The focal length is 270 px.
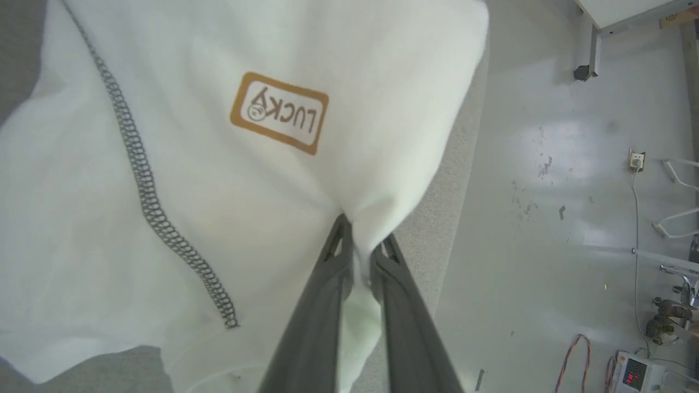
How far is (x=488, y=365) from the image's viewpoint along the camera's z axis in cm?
87.1

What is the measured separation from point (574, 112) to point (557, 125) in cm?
14.5

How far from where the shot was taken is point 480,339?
0.848 metres

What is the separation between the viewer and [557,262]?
1.051 m

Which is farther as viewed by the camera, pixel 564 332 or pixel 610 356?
pixel 610 356

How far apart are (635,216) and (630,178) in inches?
8.91

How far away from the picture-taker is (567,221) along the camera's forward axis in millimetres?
1075

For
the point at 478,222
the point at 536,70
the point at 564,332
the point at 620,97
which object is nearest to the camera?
the point at 478,222

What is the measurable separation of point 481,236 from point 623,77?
133.4 centimetres

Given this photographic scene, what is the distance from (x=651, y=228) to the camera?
5.080 ft

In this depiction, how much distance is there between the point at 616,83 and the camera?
4.193 ft

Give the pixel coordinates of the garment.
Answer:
(218,179)

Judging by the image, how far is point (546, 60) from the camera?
986 millimetres

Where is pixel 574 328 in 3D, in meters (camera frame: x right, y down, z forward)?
(0.978, 0.583, 1.132)

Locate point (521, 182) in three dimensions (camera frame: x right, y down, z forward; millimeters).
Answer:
(599, -43, 928)

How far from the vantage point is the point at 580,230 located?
3.694 feet

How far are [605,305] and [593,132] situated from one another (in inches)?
33.31

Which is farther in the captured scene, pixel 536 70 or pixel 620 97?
pixel 620 97
